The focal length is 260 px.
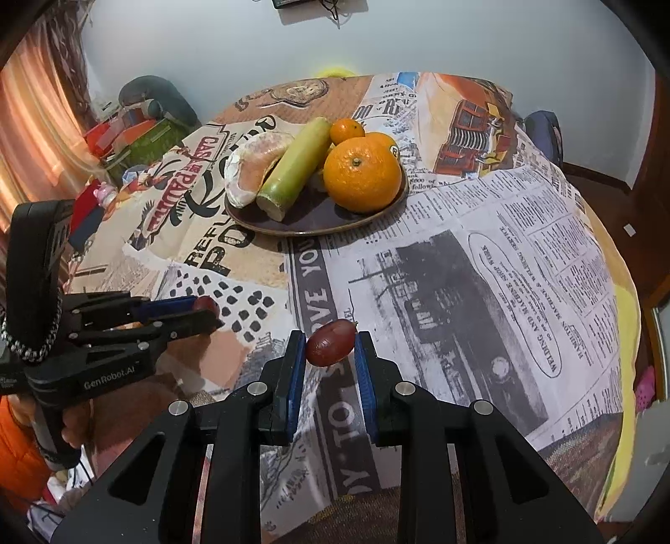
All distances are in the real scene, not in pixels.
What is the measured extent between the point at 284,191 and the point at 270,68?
1.300 metres

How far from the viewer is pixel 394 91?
39.1cm

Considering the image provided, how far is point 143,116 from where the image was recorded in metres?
1.019

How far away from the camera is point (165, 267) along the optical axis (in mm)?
248

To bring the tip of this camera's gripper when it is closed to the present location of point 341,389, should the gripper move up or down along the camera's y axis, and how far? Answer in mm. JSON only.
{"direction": "down", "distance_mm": 31}

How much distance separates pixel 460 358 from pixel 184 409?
149mm

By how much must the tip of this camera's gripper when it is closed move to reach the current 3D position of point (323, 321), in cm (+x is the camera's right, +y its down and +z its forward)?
(-0.4, -0.7, 4.5)

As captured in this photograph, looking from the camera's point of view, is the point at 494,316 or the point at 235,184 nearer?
the point at 494,316

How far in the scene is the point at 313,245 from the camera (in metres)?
0.217

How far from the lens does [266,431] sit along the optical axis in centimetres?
6.4

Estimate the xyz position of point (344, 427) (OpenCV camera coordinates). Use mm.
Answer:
(10, 87, 132)

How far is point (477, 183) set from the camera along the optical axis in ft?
0.748

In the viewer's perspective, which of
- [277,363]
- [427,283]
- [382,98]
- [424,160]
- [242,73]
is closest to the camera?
[277,363]

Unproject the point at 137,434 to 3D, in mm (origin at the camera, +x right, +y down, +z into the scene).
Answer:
(-139, 115, 124)

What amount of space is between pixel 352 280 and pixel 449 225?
100 mm

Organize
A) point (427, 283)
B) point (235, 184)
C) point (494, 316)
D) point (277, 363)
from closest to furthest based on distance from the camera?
point (277, 363)
point (494, 316)
point (427, 283)
point (235, 184)

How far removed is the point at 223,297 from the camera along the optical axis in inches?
8.01

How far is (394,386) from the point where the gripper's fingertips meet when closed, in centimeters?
5.5

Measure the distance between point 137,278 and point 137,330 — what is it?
0.165 meters

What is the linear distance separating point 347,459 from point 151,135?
167.4cm

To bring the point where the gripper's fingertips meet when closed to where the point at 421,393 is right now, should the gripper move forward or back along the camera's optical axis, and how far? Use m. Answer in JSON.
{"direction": "back", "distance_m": 0.055}

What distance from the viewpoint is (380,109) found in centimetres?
37.1

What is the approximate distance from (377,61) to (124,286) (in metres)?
1.323

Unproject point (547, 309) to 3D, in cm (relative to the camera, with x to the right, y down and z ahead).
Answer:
(16.2, 2.4, 13.9)

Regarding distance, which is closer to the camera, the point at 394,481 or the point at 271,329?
the point at 394,481

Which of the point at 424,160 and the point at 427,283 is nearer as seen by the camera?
the point at 427,283

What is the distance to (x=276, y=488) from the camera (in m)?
0.105
